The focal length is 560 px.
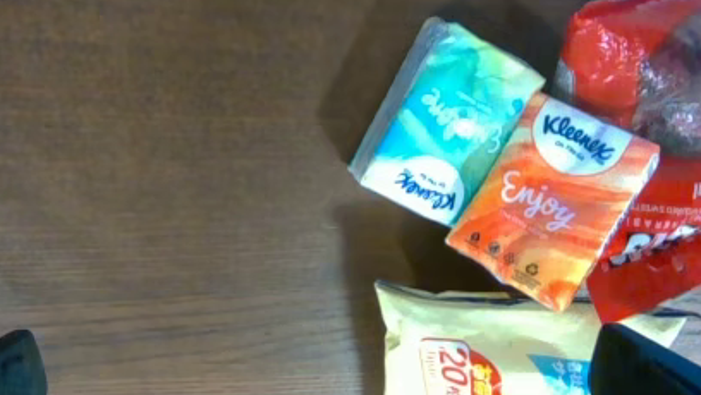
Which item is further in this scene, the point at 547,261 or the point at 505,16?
the point at 505,16

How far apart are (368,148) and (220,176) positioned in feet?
0.21

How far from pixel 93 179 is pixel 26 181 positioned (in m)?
0.03

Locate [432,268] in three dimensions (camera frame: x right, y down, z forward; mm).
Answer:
(39, 34, 278)

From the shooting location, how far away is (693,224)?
25.1cm

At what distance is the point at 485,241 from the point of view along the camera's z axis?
0.759ft

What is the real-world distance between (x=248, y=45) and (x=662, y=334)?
22.6 centimetres

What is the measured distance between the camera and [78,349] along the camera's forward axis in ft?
0.82

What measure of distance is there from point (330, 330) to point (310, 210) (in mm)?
63

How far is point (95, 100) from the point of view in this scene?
220mm

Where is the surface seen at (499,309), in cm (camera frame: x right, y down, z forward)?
(6.3, 4.7, 24.4)

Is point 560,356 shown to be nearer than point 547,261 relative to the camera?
No

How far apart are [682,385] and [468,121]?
0.16 m

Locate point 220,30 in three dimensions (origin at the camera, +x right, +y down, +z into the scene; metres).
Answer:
(-0.053, -0.069, 0.223)

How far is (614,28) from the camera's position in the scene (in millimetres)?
208

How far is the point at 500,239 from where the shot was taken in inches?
9.00

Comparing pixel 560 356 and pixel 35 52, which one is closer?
pixel 35 52

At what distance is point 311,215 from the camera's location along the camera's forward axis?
25.6cm

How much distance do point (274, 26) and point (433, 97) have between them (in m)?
0.07

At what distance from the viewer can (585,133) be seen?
0.22 m

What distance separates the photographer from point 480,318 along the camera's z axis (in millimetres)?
242
